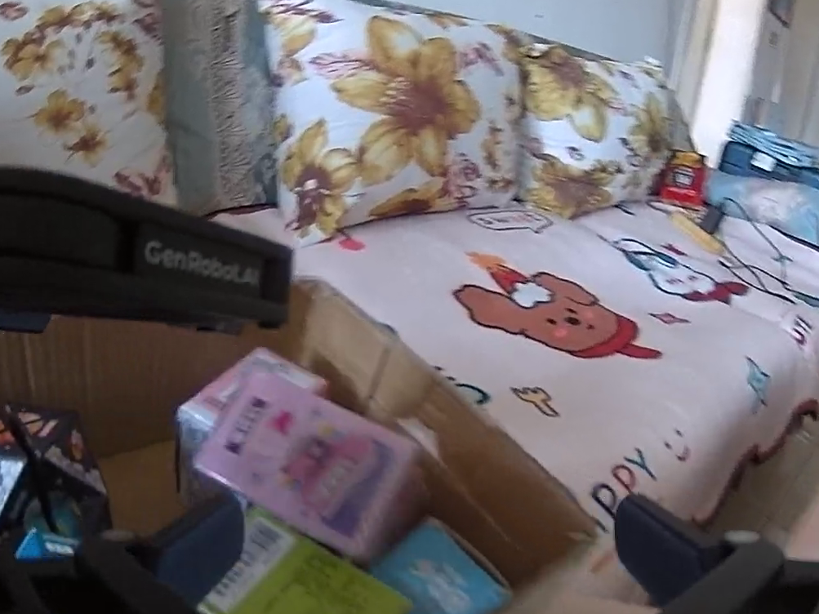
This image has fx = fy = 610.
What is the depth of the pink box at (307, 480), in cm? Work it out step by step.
Physical span ≈ 4.1 cm
Edge pixels: (284, 521), (348, 409)
Span in pixels = √((348 - 284)² + (521 - 409)²) = 129 px
Distance = focal length × physical span / span in pixels = 610 × 4.1 / 129 = 19.4 cm
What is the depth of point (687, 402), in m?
0.60
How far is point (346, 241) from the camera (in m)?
0.79
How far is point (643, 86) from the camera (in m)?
1.20
